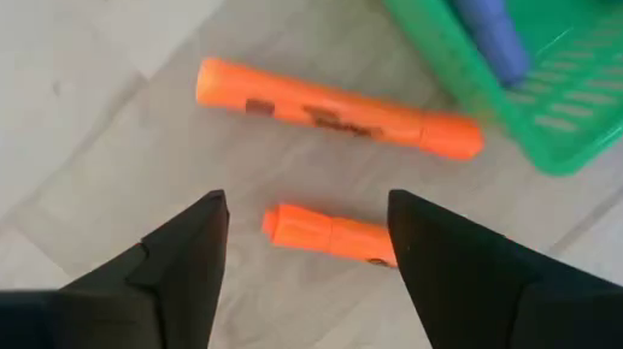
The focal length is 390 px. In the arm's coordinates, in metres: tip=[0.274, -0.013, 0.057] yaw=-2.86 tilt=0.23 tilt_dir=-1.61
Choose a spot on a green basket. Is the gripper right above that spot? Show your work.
Green basket: pixel (580, 102)
Where the gripper would land: (280, 159)
Error right in the picture ≈ 0.096 m
Error up in the picture ≈ 0.026 m
Picture right, in the arm's axes = (cos(yaw), sin(yaw)) = (cos(-2.86), sin(-2.86)) = (-0.961, -0.278)
Picture up, in the arm's axes = (-sin(yaw), cos(yaw)) = (0.278, -0.961)
Move = error right * picture right + error up * picture up = 0.096 * (-0.961, -0.278) + 0.026 * (0.278, -0.961) = (-0.085, -0.052) m
New position = tip + move = (0.274, -0.013) + (-0.085, -0.052) = (0.189, -0.065) m
Distance to move = sqrt((-0.085)^2 + (-0.052)^2) = 0.100 m
Lined up (within 0.02 m)? 0.100 >= 0.02, so no
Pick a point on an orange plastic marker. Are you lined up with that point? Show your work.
Orange plastic marker: pixel (239, 88)
Where the gripper would land: (280, 159)
Error right in the picture ≈ -0.018 m
Error up in the picture ≈ 0.032 m
Picture right, in the arm's axes = (cos(yaw), sin(yaw)) = (cos(-2.86), sin(-2.86)) = (-0.961, -0.278)
Picture up, in the arm's axes = (-sin(yaw), cos(yaw)) = (0.278, -0.961)
Move = error right * picture right + error up * picture up = -0.018 * (-0.961, -0.278) + 0.032 * (0.278, -0.961) = (0.026, -0.026) m
New position = tip + move = (0.274, -0.013) + (0.026, -0.026) = (0.300, -0.039) m
Distance to move = sqrt(0.026^2 + (-0.026)^2) = 0.037 m
Lined up (within 0.02 m)? 0.037 >= 0.02, so no
